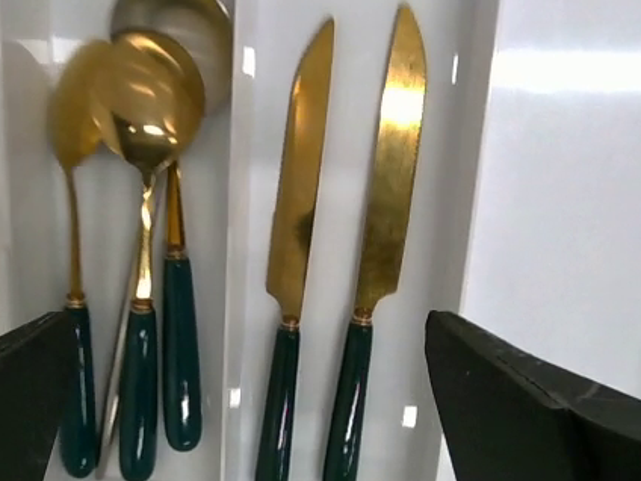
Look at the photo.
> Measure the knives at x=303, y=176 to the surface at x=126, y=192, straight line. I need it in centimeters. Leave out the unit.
6.8
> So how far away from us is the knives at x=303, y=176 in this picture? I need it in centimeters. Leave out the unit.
22.5
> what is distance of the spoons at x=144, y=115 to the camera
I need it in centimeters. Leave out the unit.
20.7
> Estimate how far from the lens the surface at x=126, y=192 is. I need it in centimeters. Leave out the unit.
22.1
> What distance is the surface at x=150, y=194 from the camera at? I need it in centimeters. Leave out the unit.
21.5
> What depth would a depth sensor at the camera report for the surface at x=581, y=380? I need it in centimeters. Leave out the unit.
9.9
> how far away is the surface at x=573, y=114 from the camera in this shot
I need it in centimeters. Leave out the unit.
21.8
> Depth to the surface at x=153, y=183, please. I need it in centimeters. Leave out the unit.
21.5
